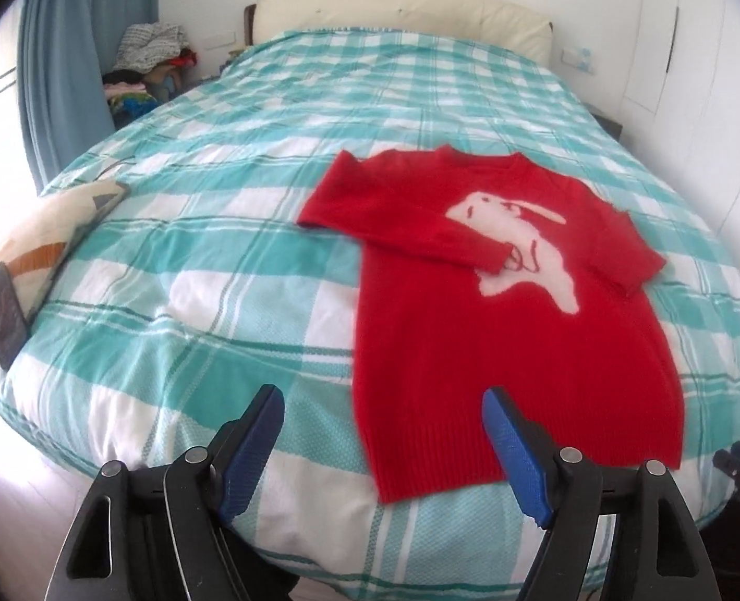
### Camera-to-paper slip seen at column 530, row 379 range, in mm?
Paper slip not found.

